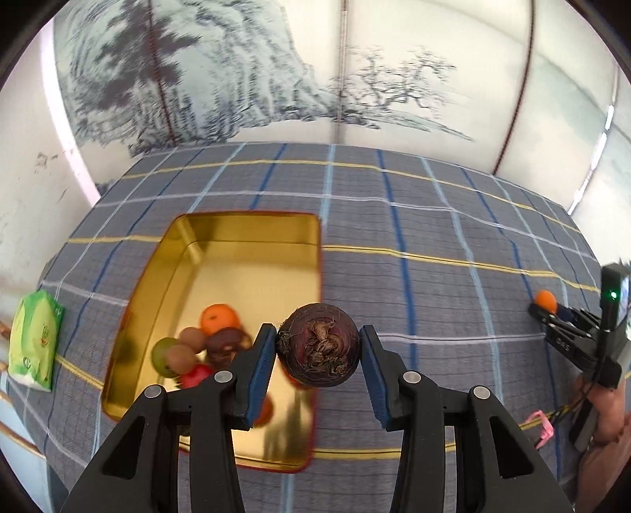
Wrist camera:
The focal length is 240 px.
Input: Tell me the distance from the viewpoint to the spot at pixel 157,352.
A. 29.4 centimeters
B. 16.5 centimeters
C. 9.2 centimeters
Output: B
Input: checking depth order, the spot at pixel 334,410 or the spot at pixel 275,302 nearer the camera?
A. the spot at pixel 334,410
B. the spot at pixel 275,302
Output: A
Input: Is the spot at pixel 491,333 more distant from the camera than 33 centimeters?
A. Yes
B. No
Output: B
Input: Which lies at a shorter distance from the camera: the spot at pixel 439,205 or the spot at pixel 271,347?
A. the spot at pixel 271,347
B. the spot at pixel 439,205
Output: A
